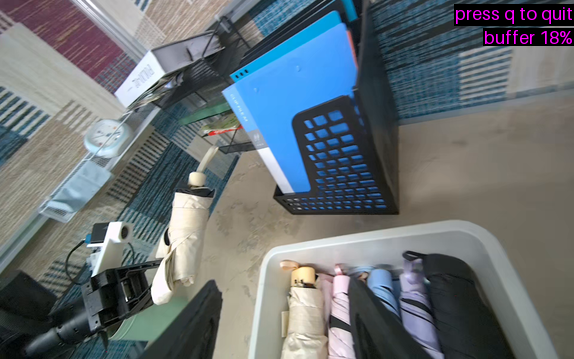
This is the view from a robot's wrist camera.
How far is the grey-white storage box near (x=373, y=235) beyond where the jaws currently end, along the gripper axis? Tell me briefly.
Roughly 5.5 inches.
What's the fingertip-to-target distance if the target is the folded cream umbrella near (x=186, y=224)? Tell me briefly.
About 11.0 inches from the folded cream umbrella near (x=186, y=224).
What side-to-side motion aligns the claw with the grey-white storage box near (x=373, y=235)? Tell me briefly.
About 4.5 inches to the right, I think.
